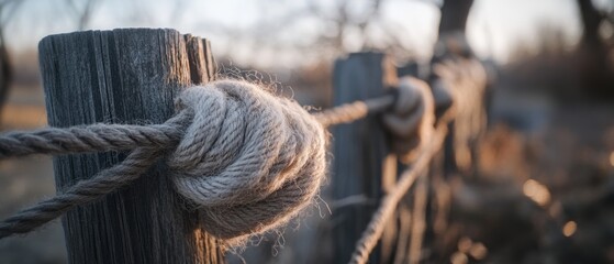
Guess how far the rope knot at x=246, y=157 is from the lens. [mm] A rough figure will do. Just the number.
387

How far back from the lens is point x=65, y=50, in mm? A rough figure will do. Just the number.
391

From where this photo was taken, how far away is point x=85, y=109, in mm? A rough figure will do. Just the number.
397

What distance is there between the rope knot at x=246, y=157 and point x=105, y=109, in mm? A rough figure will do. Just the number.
104

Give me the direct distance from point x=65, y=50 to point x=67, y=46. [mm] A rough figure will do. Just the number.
3

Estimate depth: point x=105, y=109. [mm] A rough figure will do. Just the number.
399

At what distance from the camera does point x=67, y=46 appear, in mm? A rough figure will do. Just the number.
391

